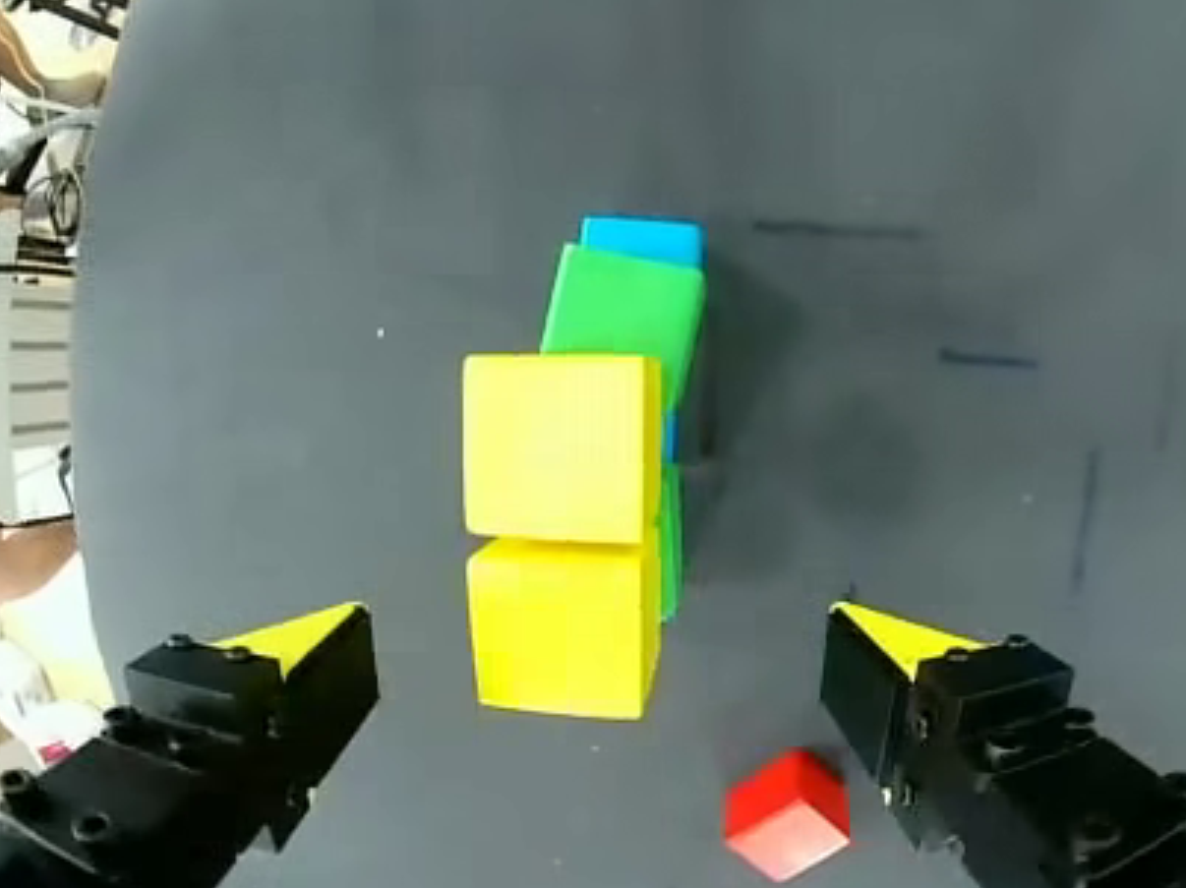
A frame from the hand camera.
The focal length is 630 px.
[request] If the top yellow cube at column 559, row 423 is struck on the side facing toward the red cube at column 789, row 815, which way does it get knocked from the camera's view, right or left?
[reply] left
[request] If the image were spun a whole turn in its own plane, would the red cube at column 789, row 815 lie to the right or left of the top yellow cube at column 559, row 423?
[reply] right
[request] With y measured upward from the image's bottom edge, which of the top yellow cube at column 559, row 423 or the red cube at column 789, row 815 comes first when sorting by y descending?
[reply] the top yellow cube
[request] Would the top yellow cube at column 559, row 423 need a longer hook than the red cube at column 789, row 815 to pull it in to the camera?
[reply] no
